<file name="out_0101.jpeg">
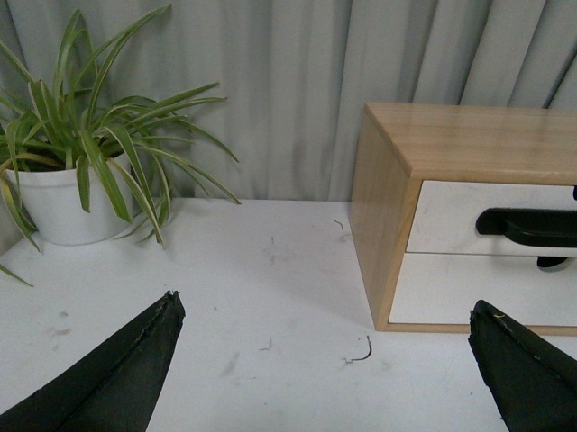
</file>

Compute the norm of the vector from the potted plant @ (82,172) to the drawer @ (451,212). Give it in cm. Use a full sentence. The segment joining the potted plant @ (82,172) and the drawer @ (451,212) has a length of 40.5 cm.
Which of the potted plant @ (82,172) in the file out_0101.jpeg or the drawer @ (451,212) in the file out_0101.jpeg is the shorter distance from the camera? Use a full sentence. From the camera's viewpoint, the closer of the potted plant @ (82,172) in the file out_0101.jpeg and the drawer @ (451,212) in the file out_0101.jpeg is the drawer.
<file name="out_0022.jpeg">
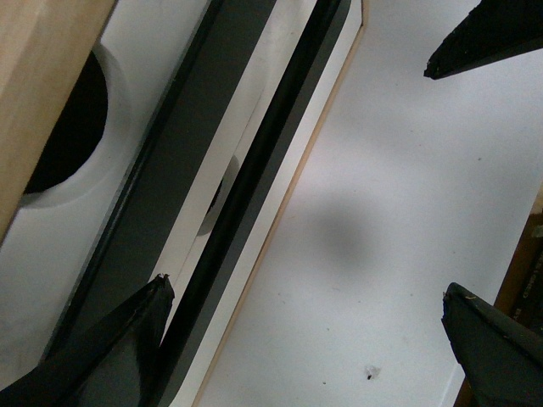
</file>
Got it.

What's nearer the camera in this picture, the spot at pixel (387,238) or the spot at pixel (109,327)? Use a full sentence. In the comparison between the spot at pixel (387,238) and the spot at pixel (109,327), the closer to the camera is the spot at pixel (109,327).
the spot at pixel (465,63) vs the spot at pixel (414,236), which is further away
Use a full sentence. Of the spot at pixel (465,63) and the spot at pixel (414,236), the more distant from the viewpoint is the spot at pixel (414,236).
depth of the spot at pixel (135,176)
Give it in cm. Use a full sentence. The depth of the spot at pixel (135,176) is 10.0 cm.
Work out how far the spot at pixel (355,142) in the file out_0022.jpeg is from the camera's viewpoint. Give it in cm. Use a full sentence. The spot at pixel (355,142) in the file out_0022.jpeg appears at a camera distance of 25.6 cm.
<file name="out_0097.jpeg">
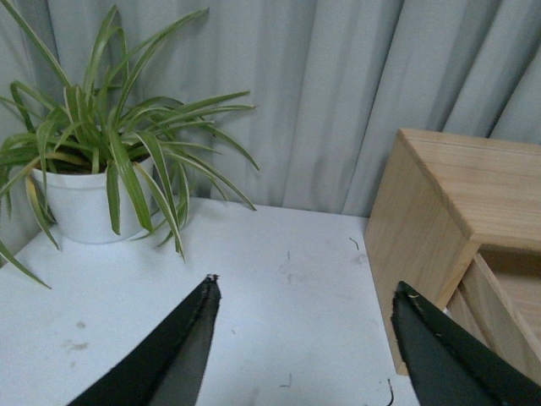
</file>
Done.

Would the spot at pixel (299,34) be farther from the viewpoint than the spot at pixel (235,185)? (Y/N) N.
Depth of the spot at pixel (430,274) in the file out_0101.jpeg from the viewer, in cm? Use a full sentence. The distance from the camera to the spot at pixel (430,274) in the file out_0101.jpeg is 38.0 cm.
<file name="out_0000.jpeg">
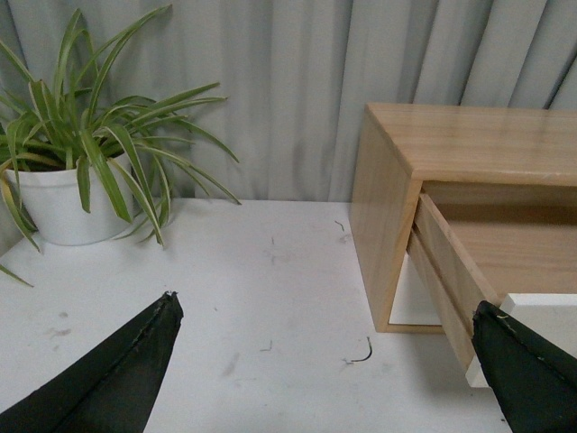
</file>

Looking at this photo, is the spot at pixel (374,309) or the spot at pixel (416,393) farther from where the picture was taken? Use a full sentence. Measured from the camera, the farther of the spot at pixel (374,309) and the spot at pixel (416,393) is the spot at pixel (374,309).
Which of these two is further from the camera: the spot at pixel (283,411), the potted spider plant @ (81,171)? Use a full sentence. Of the pair the spot at pixel (283,411) and the potted spider plant @ (81,171), the one farther out is the potted spider plant @ (81,171).
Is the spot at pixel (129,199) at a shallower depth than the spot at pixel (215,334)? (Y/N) N.
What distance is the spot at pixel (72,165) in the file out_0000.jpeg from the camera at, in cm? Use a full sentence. Seen from the camera, the spot at pixel (72,165) in the file out_0000.jpeg lies at a depth of 47.7 cm.
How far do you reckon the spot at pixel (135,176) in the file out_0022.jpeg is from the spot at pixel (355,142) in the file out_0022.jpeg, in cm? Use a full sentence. From the spot at pixel (135,176) in the file out_0022.jpeg to the spot at pixel (355,142) in the file out_0022.jpeg it is 19.2 cm.
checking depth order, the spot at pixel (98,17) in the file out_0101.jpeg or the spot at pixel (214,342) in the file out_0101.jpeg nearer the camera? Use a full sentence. Depth-wise, of the spot at pixel (98,17) in the file out_0101.jpeg and the spot at pixel (214,342) in the file out_0101.jpeg, the nearer is the spot at pixel (214,342) in the file out_0101.jpeg.
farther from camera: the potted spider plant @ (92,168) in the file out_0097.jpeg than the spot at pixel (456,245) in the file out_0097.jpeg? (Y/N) Y.
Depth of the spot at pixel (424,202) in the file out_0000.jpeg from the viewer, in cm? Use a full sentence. Seen from the camera, the spot at pixel (424,202) in the file out_0000.jpeg lies at a depth of 32.3 cm.
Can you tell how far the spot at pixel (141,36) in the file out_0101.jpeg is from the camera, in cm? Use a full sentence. The spot at pixel (141,36) in the file out_0101.jpeg is at a depth of 52.9 cm.
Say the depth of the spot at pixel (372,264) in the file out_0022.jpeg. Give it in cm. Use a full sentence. Relative to the camera, the spot at pixel (372,264) in the file out_0022.jpeg sits at a depth of 24.2 cm.
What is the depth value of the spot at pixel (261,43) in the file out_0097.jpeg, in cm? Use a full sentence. Seen from the camera, the spot at pixel (261,43) in the file out_0097.jpeg lies at a depth of 48.3 cm.
